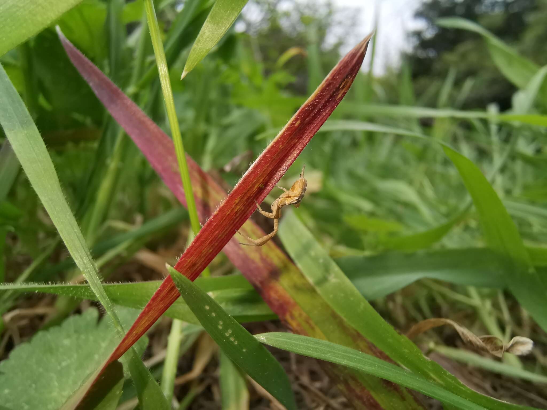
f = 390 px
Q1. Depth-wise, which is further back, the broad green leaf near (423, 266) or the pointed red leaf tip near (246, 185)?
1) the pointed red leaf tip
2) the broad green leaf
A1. 2)

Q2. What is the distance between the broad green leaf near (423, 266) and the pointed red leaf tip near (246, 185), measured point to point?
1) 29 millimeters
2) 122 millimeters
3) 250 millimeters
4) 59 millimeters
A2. 4)

